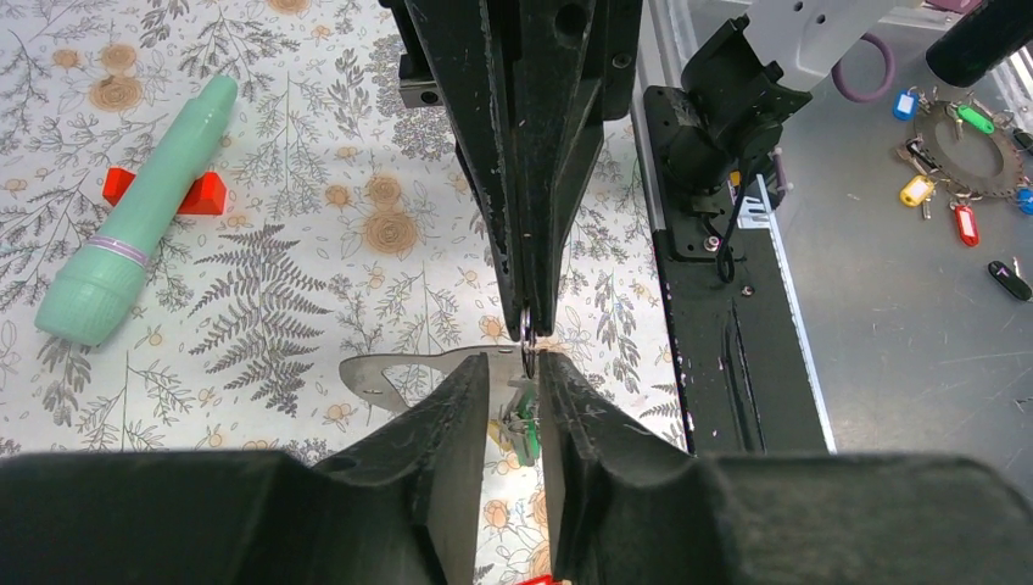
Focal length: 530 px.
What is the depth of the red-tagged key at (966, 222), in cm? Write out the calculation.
Physical span ≈ 4.8 cm
Edges: (962, 205), (972, 247)
Apparent span = sqrt((972 - 962)^2 + (247 - 205)^2) = 43 px
Distance = focal length * physical span / apparent span = 530 * 4.8 / 43 = 59.2 cm
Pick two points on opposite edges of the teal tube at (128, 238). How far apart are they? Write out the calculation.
Physical span ≈ 23.3 cm
Edges: (62, 337), (233, 81)
Apparent span = sqrt((233 - 62)^2 + (337 - 81)^2) = 308 px
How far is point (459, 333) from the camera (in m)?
0.418
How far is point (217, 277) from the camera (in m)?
0.400
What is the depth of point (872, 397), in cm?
46.0
